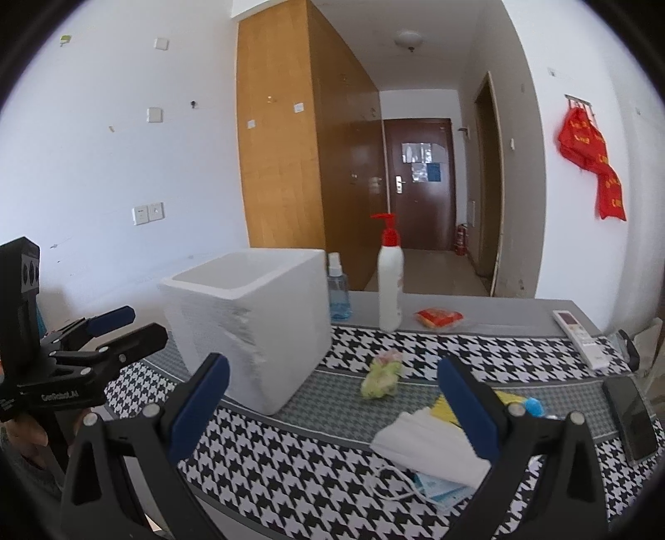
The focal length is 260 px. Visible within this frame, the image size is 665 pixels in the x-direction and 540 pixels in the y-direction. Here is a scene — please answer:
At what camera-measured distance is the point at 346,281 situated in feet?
1.58

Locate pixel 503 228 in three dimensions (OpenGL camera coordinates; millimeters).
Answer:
(1356, 430, -1657)

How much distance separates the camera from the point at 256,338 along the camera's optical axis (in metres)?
0.24

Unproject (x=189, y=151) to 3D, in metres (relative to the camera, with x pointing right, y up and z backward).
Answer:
(-0.807, 0.740, -1.133)

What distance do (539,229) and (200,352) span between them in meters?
1.53

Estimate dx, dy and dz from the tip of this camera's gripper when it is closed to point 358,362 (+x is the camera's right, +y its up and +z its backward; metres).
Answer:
(0.036, -0.081, -0.235)

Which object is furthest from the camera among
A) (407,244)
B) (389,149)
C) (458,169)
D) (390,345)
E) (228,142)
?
(407,244)

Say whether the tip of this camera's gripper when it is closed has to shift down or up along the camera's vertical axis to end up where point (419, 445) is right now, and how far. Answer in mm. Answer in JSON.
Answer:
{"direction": "down", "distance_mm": 118}

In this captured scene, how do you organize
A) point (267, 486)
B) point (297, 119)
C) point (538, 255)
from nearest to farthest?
point (267, 486) → point (538, 255) → point (297, 119)

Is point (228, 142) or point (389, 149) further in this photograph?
point (389, 149)

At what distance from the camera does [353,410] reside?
0.28 metres

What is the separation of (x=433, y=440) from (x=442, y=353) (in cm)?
18.5

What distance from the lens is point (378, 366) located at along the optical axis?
31.5cm

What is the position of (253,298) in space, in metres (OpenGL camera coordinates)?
(-0.074, -0.014, -0.230)

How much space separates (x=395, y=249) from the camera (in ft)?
1.30

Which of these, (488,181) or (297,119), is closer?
(297,119)

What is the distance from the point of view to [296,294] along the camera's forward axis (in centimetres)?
29.7

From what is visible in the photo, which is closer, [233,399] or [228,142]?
[233,399]

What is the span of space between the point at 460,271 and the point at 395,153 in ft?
6.52

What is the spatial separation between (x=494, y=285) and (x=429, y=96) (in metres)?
2.96

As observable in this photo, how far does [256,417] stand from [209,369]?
0.753ft

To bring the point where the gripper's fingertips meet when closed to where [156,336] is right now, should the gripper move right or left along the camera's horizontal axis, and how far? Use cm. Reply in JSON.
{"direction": "left", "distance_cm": 11.7}

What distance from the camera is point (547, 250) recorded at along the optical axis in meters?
0.97

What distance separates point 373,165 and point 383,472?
117.10 inches

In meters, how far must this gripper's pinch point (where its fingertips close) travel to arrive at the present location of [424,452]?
0.16

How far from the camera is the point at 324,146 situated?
142.8 cm

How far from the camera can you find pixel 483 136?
6.489 ft
